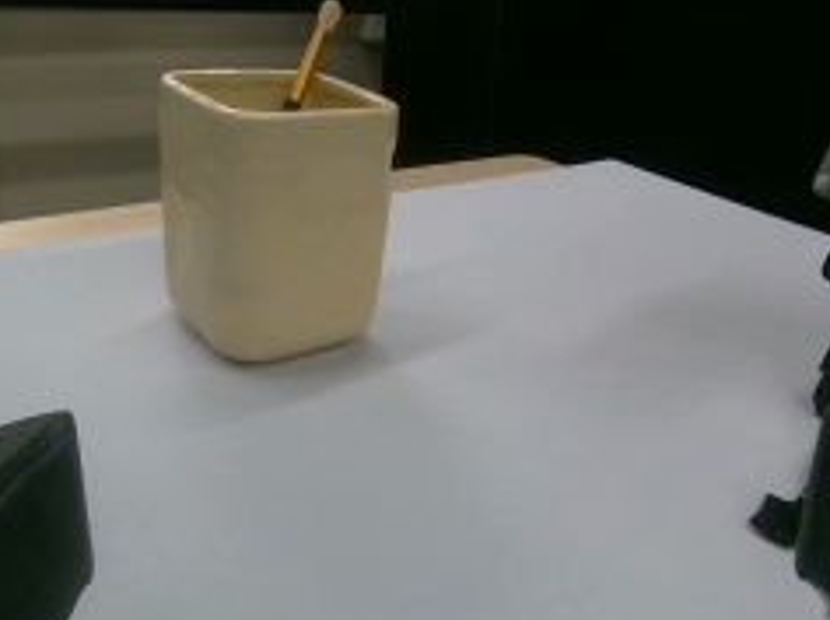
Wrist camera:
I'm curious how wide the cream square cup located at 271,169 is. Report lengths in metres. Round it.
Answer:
0.10 metres
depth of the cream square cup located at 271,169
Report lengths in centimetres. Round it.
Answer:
28 centimetres
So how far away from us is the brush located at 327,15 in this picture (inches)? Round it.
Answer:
14 inches
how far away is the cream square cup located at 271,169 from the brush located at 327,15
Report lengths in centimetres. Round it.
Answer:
11 centimetres
